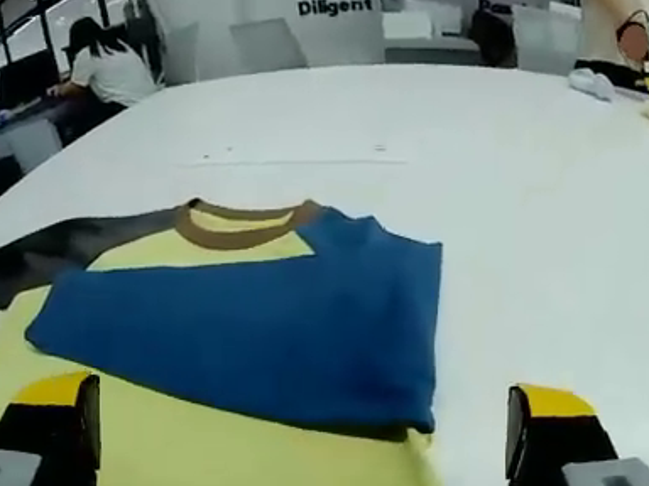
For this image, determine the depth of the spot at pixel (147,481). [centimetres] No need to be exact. Roughly 14 cm.
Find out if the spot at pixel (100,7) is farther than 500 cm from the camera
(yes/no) No.
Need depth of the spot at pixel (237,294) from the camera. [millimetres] The camera is 239 mm from the spot at pixel (237,294).
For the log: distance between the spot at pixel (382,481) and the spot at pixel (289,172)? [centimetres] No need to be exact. Roughly 33 cm.
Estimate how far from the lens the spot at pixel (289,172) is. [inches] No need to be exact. Estimated at 15 in.
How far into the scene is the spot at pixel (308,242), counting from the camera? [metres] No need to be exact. 0.28 m or so.
